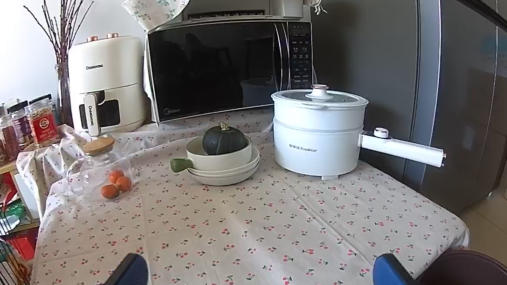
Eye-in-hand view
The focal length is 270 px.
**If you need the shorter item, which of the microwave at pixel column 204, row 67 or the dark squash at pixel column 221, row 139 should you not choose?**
The microwave.

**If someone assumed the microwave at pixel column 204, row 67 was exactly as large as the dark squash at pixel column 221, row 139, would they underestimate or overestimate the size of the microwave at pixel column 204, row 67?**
Underestimate.

